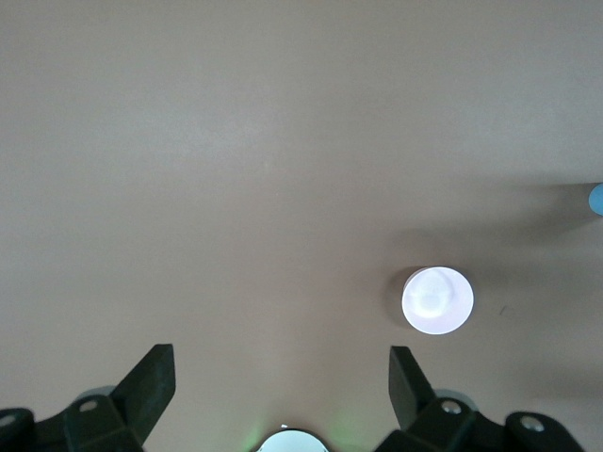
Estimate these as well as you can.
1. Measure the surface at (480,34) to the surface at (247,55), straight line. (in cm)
Best guess: 37.6 centimeters.
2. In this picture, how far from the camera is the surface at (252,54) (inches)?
It's 23.6 inches away.
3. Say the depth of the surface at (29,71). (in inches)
Its depth is about 24.5 inches.
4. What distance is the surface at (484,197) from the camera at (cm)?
62.0 centimeters or so.
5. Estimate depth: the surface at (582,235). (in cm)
The surface at (582,235) sits about 62.3 centimeters away.
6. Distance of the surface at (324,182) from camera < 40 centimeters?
no
